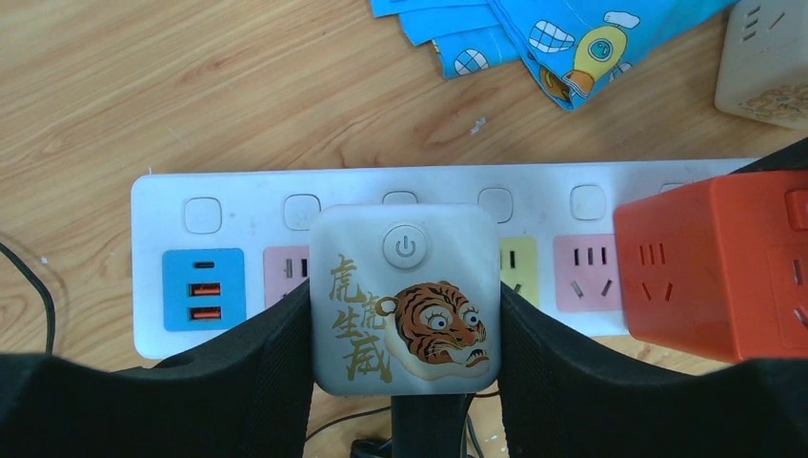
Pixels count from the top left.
(1) need width of the blue cloth at (475, 50)
Solution: 2.0 cm
(2) What's the biggest dimension of the blue cloth at (475, 50)?
A: 3.8 cm B: 2.0 cm
Solution: A: 3.8 cm
(3) Camera distance of the blue cloth at (475, 50)?
A: 20.4 cm B: 10.5 cm
Solution: A: 20.4 cm
